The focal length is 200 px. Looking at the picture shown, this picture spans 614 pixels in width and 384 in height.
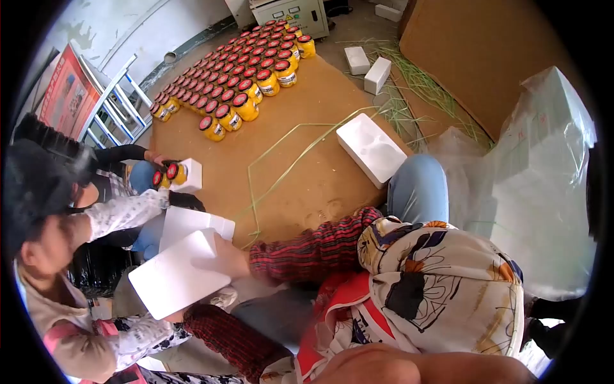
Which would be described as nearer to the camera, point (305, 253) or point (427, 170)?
point (305, 253)

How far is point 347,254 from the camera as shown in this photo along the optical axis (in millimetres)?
331

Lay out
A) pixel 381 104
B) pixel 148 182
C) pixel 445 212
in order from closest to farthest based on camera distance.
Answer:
1. pixel 445 212
2. pixel 148 182
3. pixel 381 104

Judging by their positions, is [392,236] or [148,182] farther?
[148,182]

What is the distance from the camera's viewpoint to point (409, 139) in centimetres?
84.0

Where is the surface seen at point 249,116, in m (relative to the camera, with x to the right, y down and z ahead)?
(-0.218, -0.307, 0.740)

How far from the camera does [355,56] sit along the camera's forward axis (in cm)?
96.8

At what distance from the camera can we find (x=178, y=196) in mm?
568

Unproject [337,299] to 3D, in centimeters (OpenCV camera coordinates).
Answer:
(5.4, 16.7, 27.1)

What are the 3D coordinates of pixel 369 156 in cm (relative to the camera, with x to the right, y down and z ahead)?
(19.8, -10.7, 55.1)

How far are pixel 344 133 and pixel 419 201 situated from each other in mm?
314

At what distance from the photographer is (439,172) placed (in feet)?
1.28

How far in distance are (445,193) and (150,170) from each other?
3.731ft

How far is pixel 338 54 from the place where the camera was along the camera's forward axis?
3.622ft

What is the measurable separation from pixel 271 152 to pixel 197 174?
12.68 inches

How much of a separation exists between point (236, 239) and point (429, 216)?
598 millimetres

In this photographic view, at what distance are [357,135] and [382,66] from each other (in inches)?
24.33

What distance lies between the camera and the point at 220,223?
1.870 feet

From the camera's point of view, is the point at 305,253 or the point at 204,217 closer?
the point at 305,253

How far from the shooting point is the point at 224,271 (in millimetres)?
319

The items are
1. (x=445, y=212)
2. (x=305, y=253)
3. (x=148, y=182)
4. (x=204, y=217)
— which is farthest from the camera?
(x=148, y=182)

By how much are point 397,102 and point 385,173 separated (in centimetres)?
64.9

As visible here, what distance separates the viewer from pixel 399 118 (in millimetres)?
875
